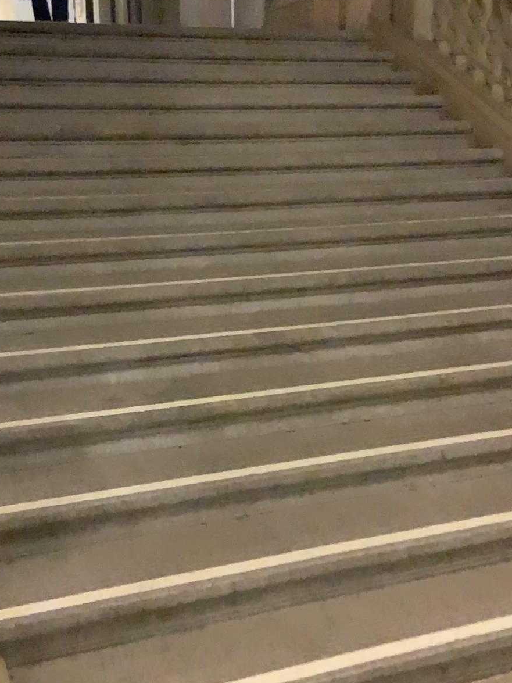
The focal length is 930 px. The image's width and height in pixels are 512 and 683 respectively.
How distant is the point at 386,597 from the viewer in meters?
2.75

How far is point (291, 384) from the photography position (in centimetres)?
344

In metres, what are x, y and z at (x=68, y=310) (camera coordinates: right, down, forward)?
(-0.73, -0.12, 3.63)

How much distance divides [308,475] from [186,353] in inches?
29.0

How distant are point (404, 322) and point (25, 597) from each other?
2007mm

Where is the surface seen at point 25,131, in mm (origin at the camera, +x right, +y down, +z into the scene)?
(-1133, -1032, 4530)

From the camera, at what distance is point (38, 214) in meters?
4.07

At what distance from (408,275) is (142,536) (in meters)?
1.96

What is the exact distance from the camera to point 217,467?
120 inches

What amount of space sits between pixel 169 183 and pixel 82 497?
81.5 inches

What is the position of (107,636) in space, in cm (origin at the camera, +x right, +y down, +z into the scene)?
(-40, 81, 254)

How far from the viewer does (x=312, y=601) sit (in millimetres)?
2722

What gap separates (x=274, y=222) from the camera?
4.40 m

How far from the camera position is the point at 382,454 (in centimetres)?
322

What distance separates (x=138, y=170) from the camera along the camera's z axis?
4.54 metres

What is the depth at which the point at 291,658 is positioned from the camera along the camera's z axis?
2.48m
